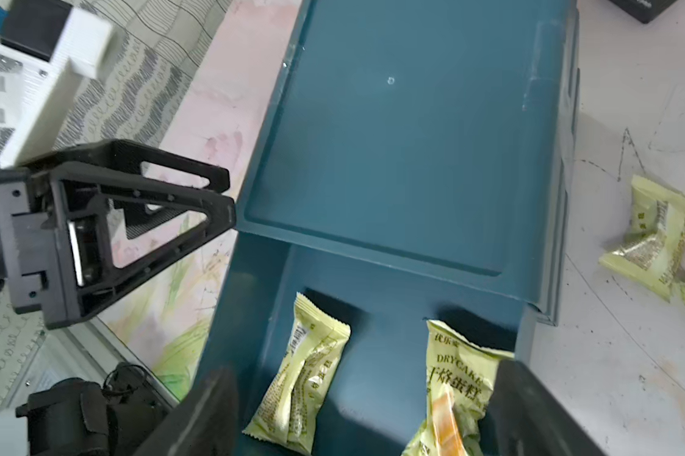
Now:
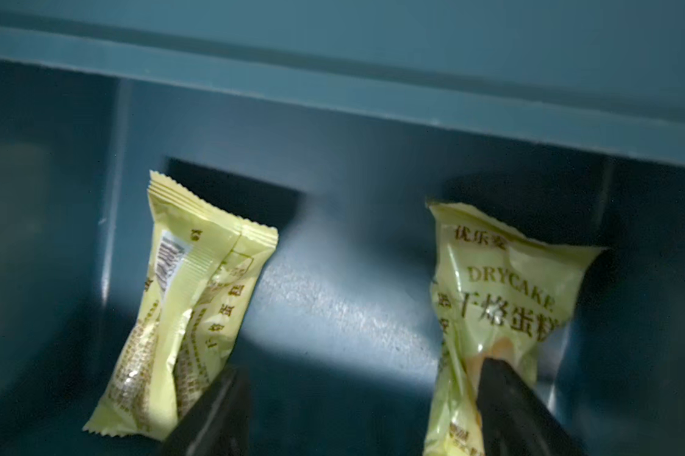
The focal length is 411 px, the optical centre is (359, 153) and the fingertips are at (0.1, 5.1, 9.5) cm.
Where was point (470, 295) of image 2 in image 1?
[435, 369]
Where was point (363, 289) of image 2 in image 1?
[391, 369]
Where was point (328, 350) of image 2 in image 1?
[369, 403]
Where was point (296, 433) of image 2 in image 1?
[346, 446]
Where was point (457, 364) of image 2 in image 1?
[428, 408]
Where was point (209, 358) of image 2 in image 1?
[309, 403]
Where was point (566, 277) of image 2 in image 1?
[488, 366]
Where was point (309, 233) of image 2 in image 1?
[368, 335]
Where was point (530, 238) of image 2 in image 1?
[471, 343]
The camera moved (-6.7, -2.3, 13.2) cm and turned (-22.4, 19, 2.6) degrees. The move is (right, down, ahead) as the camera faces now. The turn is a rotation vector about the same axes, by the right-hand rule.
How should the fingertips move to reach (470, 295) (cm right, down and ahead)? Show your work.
Match in image 1: (435, 369)
Lens distortion: small
Without the rotation = (435, 369) rotated by (22.4, -19, -2.6) degrees = (300, 189)
Shift in x = 300 - 470 = -170 px
Pixels from centre = 300 - 359 = -59 px
Depth = (focal length × move right - pixels from centre × move ahead) / shift = (411 × (-6.7) - (-59) × 13.2) / (-170) = (-2753.7 - (-778.8)) / (-170) = -1974.9 / (-170) = 11.6 cm
Right of the camera ≈ 3.1 cm
Down from the camera ≈ 3.8 cm
Offset = (right, down, depth) - fingertips = (3.1, 3.8, 11.6) - (0.1, 5.1, 9.5) = (3.0, -1.3, 2.1) cm
Would the fingertips close on that exact spot? no
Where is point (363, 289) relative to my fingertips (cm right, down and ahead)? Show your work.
Match in image 1: (391, 369)
Lens distortion: small
Without the rotation = (391, 369) rotated by (22.4, -19, -2.6) degrees = (260, 195)
Shift in x = 260 - 363 = -103 px
Pixels from centre = 260 - 359 = -99 px
Depth = (focal length × move right - pixels from centre × move ahead) / shift = (411 × (-6.7) - (-99) × 13.2) / (-103) = (-2753.7 - (-1306.8)) / (-103) = -1446.9 / (-103) = 14.0 cm
Right of the camera ≈ 0.1 cm
Down from the camera ≈ 4.3 cm
Offset = (right, down, depth) - fingertips = (0.1, 4.3, 14.0) - (0.1, 5.1, 9.5) = (0.0, -0.8, 4.5) cm
Would the fingertips close on that exact spot? no
